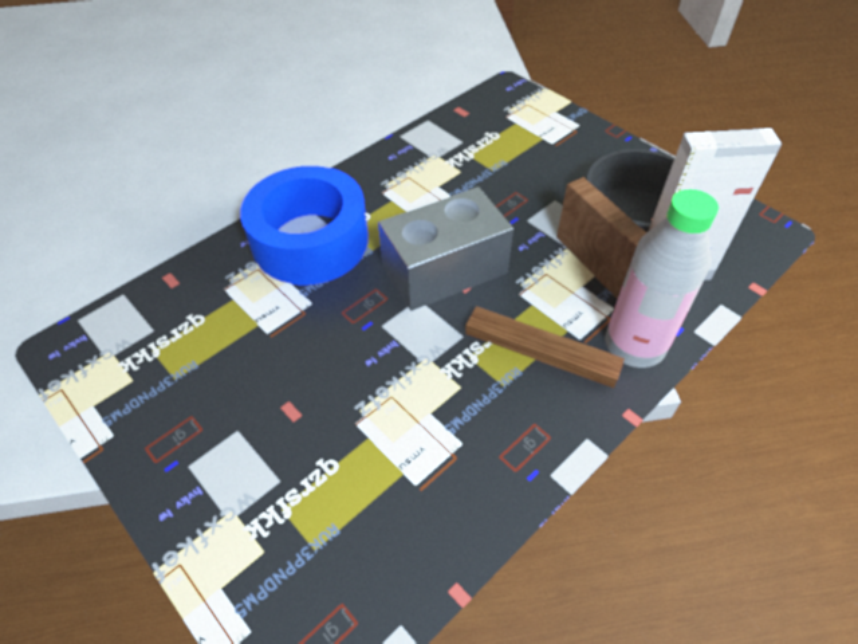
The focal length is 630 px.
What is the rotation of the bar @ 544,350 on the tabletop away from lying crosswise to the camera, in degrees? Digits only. 25
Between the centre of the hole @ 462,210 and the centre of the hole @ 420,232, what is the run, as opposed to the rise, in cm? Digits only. 4.6
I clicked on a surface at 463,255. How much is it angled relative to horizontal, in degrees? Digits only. 89
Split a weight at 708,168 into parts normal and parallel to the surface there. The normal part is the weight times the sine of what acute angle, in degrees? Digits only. 0
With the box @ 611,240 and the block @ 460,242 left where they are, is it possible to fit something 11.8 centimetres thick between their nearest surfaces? Nope.
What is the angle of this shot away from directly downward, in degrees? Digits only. 38
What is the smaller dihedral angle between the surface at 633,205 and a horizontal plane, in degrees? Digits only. 0
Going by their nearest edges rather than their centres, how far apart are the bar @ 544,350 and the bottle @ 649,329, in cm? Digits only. 0.5
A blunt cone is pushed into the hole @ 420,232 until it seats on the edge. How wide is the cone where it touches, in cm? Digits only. 3.1
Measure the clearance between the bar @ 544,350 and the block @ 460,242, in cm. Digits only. 3.1
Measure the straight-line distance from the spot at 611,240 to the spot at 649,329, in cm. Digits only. 9.6
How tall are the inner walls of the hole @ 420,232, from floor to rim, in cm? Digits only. 1.2
